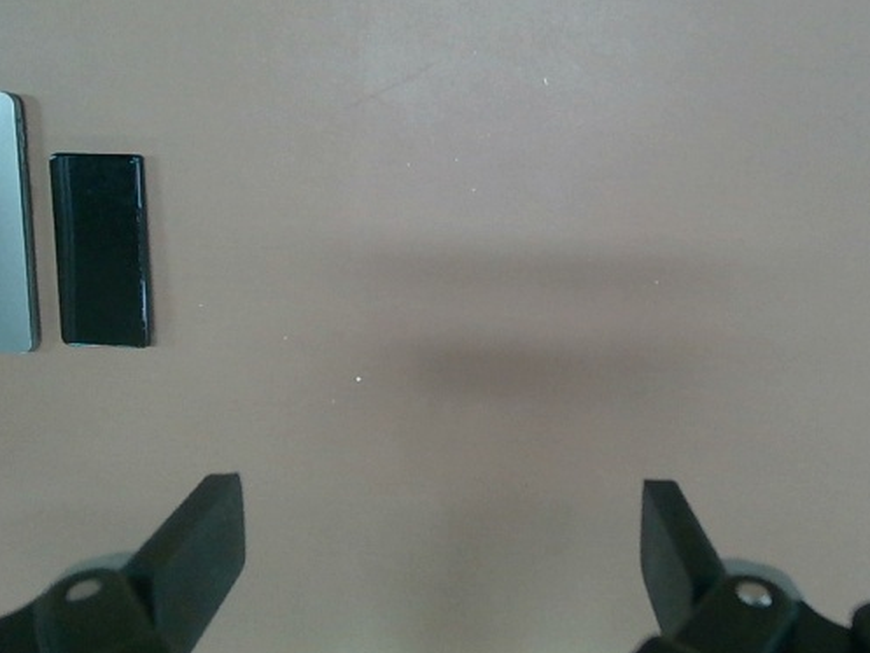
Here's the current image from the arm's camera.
The physical length of the black phone comes to roughly 15.5 centimeters.
The black phone has a width of 7.7 centimeters.
